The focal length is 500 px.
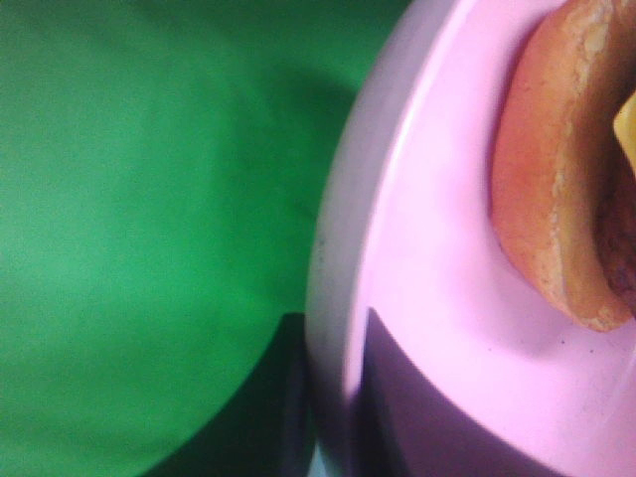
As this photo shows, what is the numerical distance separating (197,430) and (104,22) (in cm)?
17.0

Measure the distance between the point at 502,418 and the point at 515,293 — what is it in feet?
0.132

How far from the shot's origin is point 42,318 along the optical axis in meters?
0.172

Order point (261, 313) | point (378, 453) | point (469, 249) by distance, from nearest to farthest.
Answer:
point (378, 453) → point (469, 249) → point (261, 313)

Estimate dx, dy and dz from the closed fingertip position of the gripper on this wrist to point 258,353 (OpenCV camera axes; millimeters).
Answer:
(-29, 33, 120)

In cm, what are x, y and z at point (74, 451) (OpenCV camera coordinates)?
(-9.0, 8.5, 18.5)

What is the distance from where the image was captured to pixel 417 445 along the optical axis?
2.70 inches

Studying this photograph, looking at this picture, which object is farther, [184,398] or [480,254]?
[184,398]

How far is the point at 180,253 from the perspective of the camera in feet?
0.673

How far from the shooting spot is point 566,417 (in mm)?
174

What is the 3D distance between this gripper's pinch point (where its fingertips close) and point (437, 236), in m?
0.045

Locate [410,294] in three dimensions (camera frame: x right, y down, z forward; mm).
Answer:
(25, 20, 132)

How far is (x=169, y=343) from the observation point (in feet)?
0.678

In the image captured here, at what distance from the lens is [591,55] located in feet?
0.432

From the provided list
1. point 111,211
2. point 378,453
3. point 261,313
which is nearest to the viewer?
point 378,453

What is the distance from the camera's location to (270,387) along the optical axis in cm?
8.2

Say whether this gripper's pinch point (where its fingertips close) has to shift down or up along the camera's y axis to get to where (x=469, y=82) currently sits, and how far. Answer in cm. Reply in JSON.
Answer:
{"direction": "up", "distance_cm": 6.7}

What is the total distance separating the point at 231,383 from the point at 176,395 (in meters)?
0.028

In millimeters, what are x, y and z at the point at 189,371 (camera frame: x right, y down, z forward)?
(-55, 65, 215)

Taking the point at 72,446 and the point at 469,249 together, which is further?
the point at 72,446

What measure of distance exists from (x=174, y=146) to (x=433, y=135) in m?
0.111

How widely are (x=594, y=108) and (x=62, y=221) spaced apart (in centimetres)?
16.9

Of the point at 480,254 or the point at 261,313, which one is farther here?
the point at 261,313

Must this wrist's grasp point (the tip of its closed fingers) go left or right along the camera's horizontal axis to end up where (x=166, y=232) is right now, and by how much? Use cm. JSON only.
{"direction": "left", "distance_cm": 6.1}

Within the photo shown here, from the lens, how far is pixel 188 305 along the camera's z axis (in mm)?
211

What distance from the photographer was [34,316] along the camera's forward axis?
0.170m
